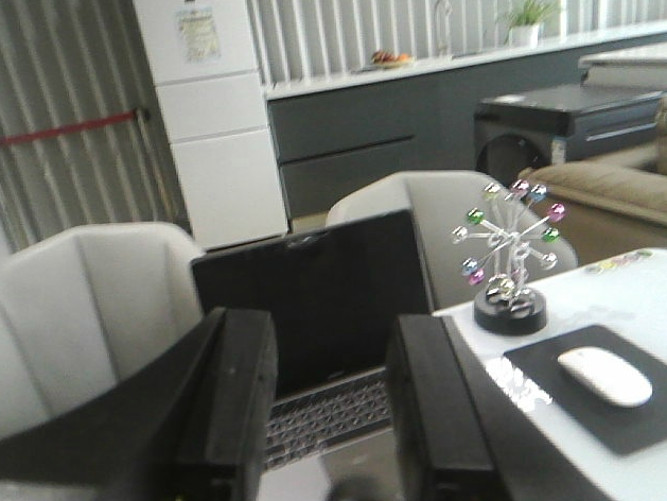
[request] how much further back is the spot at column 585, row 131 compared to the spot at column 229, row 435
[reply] The range offset of the spot at column 585, row 131 beyond the spot at column 229, row 435 is 177.0 cm.
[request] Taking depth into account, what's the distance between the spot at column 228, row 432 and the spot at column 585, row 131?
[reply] In the real scene, the spot at column 228, row 432 and the spot at column 585, row 131 are separated by 204.5 cm, point to point.
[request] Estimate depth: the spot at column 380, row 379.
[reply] The distance between the lens and the spot at column 380, row 379 is 69.5 cm.
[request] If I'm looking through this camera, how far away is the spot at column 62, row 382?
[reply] The camera sees the spot at column 62, row 382 at a depth of 93.3 cm.
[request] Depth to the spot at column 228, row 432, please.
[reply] The camera is separated from the spot at column 228, row 432 by 8.3 cm.
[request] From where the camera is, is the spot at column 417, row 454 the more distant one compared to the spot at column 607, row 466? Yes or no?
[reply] no
